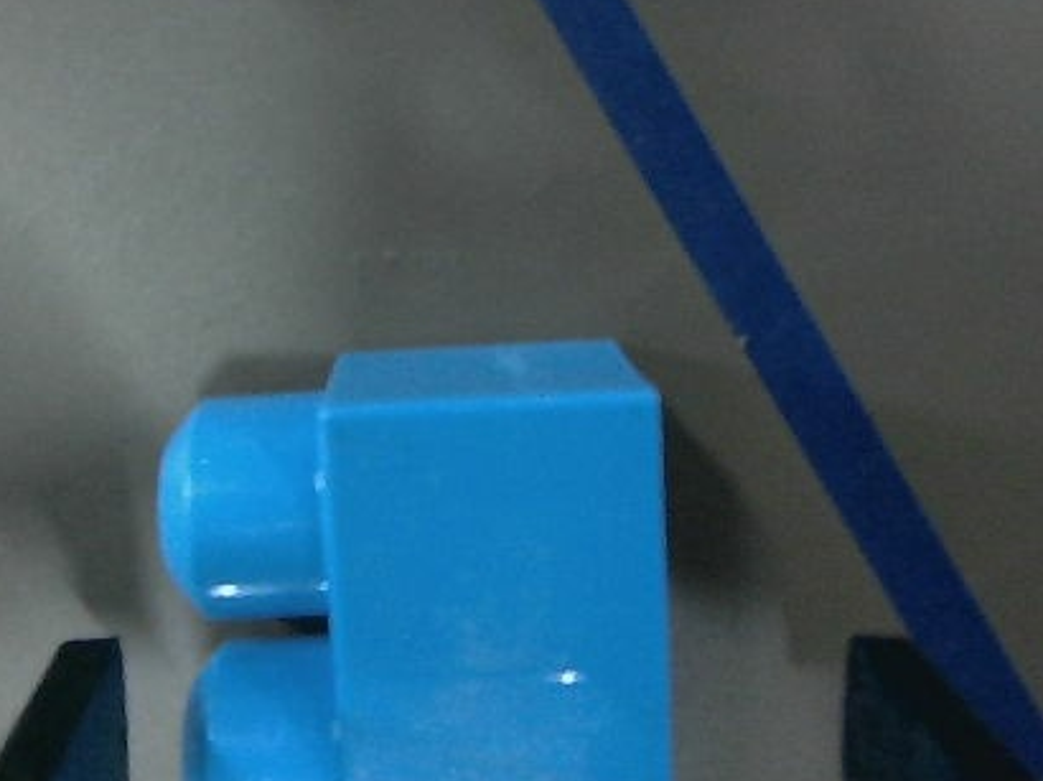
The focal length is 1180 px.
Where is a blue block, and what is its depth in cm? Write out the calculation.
Position in the image: (454, 504)
Endpoints: (196, 603), (664, 590)
Size in the image = √((664 - 196)² + (603 - 590)²) = 468 px
Actual size ≈ 5.5 cm
Depth = focal length × actual size / size in the image = 1180 × 5.5 / 468 = 13.9 cm
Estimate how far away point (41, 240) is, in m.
0.16
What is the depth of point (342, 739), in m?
0.13
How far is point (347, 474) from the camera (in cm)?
12.9
